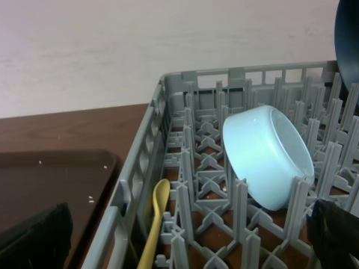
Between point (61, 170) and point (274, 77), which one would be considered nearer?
point (61, 170)

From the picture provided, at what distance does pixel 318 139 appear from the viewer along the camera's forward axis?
15.35 inches

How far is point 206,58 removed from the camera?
0.566 m

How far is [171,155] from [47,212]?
311 millimetres

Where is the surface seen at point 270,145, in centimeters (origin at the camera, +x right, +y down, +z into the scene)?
(8.6, 1.0, 22.5)

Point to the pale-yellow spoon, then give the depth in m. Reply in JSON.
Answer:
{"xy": [154, 223], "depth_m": 0.261}

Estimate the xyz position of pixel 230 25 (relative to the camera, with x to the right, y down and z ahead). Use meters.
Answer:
(0.112, -0.243, 0.532)

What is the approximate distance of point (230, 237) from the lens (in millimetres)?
265

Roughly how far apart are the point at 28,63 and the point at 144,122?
16.48 inches

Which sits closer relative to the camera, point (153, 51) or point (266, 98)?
point (266, 98)

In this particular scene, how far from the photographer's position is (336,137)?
0.381 m

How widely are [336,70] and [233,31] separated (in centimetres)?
22.7

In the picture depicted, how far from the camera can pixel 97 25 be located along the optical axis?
0.526 metres

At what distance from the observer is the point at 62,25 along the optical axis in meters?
0.525

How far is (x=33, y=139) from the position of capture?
51.6 centimetres

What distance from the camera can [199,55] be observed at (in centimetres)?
56.3

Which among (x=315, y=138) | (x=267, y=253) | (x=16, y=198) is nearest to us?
(x=267, y=253)

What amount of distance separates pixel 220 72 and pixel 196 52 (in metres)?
0.107
